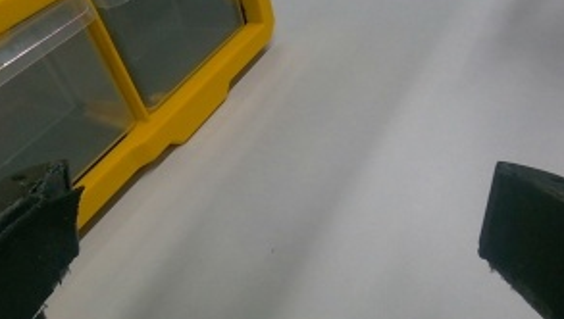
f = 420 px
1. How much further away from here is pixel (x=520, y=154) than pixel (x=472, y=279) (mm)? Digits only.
40
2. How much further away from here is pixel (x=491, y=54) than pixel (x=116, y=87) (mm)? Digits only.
44
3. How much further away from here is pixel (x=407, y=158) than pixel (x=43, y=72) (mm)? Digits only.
36
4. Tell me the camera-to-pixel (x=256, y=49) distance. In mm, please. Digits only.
306
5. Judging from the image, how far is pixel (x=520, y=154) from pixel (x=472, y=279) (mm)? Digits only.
74
